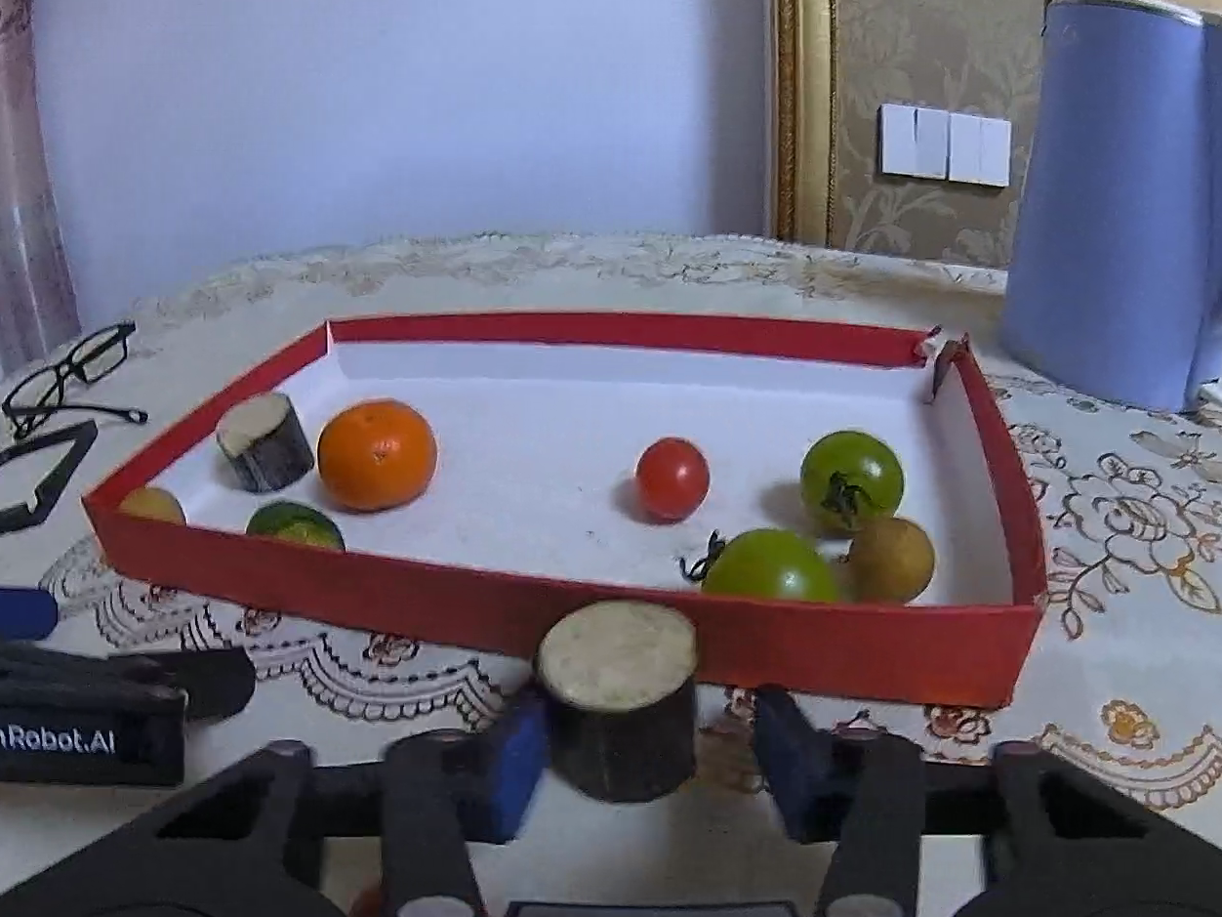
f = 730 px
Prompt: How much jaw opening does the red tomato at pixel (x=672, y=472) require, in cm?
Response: 2.4 centimetres

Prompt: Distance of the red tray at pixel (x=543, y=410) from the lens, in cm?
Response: 32.0 centimetres

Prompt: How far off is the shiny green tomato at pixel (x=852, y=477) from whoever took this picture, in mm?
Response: 220 millimetres

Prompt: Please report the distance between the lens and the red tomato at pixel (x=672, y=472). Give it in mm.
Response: 238 millimetres

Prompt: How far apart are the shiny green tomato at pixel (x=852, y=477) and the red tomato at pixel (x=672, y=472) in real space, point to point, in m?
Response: 0.058 metres

